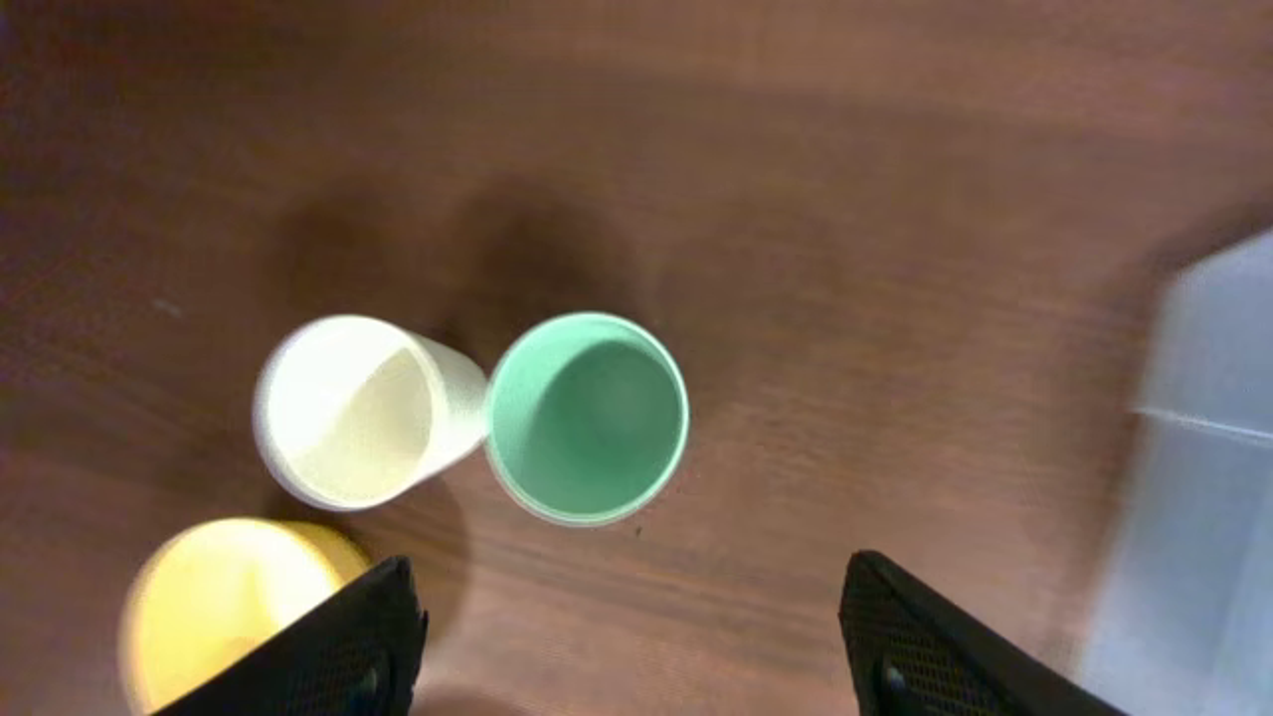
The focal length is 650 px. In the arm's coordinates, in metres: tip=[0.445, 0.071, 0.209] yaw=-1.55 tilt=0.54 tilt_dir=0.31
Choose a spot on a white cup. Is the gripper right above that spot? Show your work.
White cup: pixel (368, 410)
Spot straight below the gripper: (713, 455)
Error right in the image ≈ -0.162 m
Error up in the image ≈ 0.019 m
Image right, in the arm's axes = (cos(yaw), sin(yaw)) = (cos(-1.55), sin(-1.55)) = (0.021, -1.000)
Image up, in the arm's axes = (-sin(yaw), cos(yaw)) = (1.000, 0.021)
Move = error right × image right + error up × image up = -0.162 × (0.021, -1.000) + 0.019 × (1.000, 0.021) = (0.016, 0.162) m
New position = tip + move = (0.445, 0.071) + (0.016, 0.162) = (0.461, 0.233) m
Distance to move = √(0.016² + 0.162²) = 0.163 m
Lined up (within 0.02 m)? 0.163 ≥ 0.02, so no
